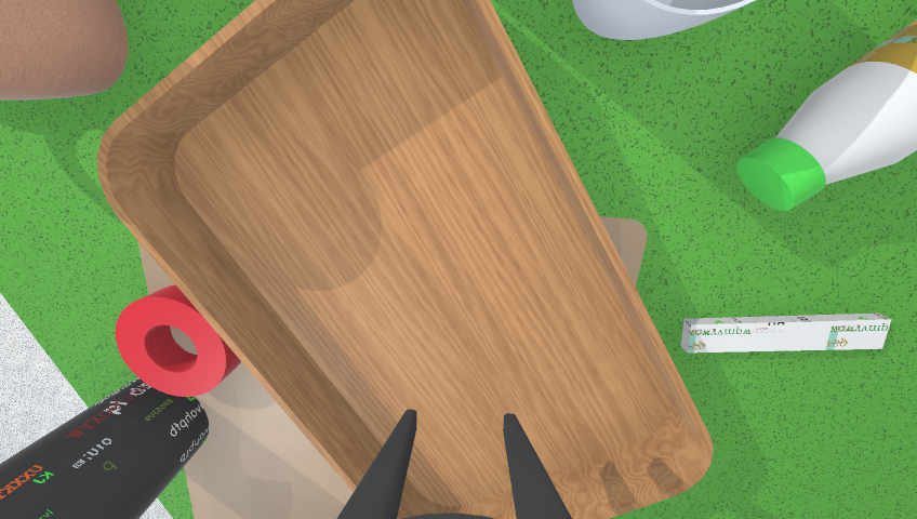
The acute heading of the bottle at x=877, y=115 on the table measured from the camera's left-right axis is 39°.
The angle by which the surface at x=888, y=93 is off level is 35°.
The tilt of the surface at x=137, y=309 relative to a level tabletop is 0°.
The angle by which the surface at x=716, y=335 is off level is 0°.
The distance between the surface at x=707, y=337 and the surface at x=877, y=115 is 119 millimetres.
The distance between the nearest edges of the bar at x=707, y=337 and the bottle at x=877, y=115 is 66 millimetres.
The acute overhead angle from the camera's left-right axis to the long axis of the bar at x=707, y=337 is 4°.
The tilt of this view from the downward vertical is 18°.
